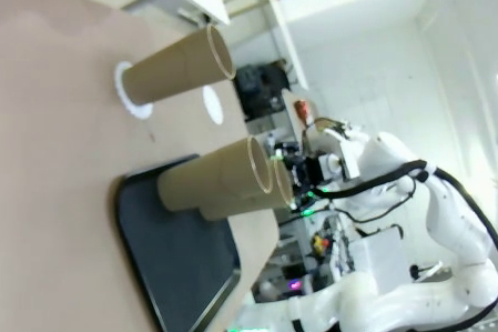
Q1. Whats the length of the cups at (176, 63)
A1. About 17.0 cm.

